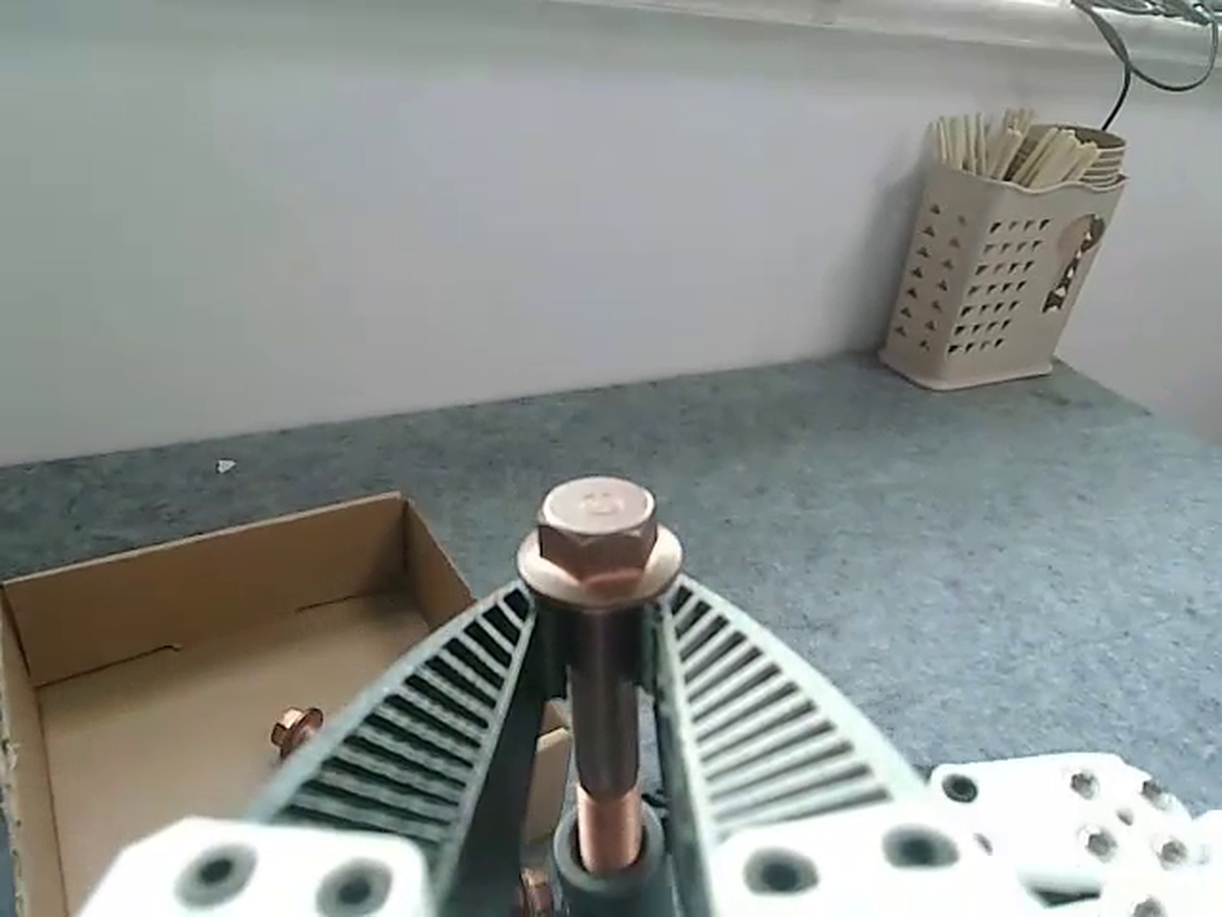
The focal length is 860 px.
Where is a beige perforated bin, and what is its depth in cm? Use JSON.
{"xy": [1003, 253], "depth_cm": 59.2}
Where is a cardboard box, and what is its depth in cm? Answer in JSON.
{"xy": [155, 660], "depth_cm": 34.9}
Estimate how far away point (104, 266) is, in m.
0.418
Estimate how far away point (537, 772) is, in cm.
28.2
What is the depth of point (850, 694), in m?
0.381
